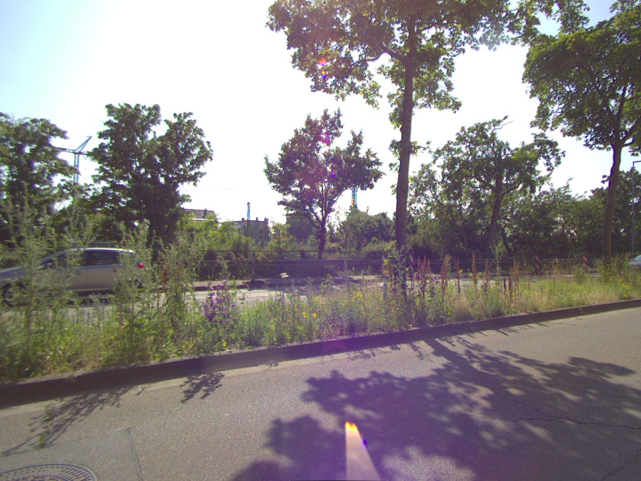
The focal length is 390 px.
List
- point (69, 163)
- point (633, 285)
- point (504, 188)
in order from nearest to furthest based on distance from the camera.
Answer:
point (633, 285) < point (69, 163) < point (504, 188)

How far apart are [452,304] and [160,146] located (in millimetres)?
15623

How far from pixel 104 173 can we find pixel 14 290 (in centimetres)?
1860

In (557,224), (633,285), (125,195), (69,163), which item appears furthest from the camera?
(557,224)

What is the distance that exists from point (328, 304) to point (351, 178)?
14.5 m

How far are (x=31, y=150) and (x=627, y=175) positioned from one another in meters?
53.6

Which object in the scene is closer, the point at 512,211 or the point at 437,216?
the point at 437,216

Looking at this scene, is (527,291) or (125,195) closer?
(527,291)

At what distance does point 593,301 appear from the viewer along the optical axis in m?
9.06

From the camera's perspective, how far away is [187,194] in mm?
23861

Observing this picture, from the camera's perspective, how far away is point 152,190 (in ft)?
59.7

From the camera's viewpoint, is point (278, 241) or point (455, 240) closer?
point (278, 241)

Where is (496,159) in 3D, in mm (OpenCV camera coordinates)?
(12148, -5328, 26660)

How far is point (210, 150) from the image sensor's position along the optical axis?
23248 millimetres

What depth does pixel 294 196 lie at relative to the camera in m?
22.1

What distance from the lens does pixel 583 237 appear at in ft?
120

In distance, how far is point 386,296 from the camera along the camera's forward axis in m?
7.25

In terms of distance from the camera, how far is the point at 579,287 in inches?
367

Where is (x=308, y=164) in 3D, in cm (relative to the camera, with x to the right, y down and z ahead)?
(-67, -424, 2292)

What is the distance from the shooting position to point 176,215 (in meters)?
20.3

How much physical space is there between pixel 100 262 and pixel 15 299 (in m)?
7.29

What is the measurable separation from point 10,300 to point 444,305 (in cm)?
615

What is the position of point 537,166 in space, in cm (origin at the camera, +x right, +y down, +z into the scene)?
(1661, -540, 2946)
